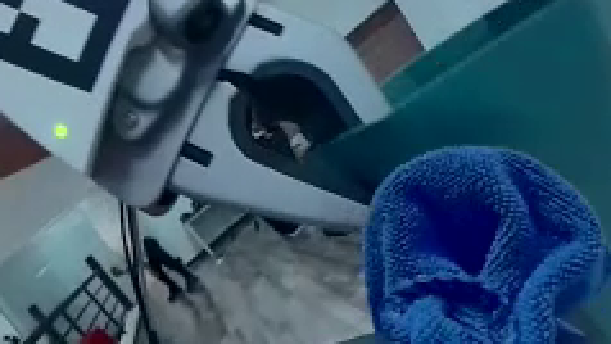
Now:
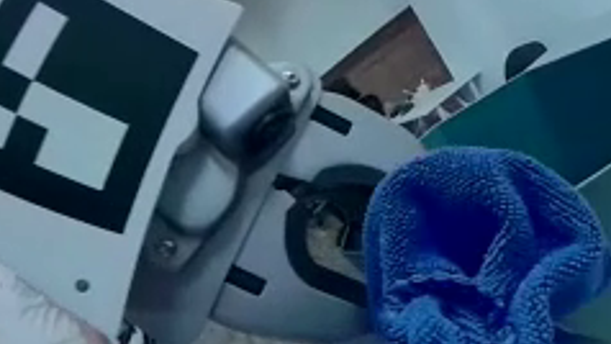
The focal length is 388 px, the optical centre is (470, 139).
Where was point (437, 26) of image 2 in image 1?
[419, 18]
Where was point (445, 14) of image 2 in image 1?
[427, 5]
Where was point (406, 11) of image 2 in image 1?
[389, 3]
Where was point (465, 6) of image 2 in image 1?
out of view
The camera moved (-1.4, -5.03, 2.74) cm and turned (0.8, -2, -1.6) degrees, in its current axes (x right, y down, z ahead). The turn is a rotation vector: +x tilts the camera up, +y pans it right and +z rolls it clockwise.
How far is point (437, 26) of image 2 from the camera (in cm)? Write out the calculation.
In image 1: (419, 18)
Lens distortion: small
With the camera's turn undone = (419, 18) rotated by (-0.8, 2, 1.6) degrees = (436, 23)
Disparity in y = 23 - 26 = -3 px, too small to triangulate
Depth by eye ~ 291.6 cm
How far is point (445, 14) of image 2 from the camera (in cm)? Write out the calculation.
In image 1: (427, 5)
Lens distortion: small
With the camera's turn undone = (427, 5) rotated by (-0.8, 2, 1.6) degrees = (444, 10)
Disparity in y = 10 - 14 = -4 px, too small to triangulate
Depth by eye ~ 280.0 cm
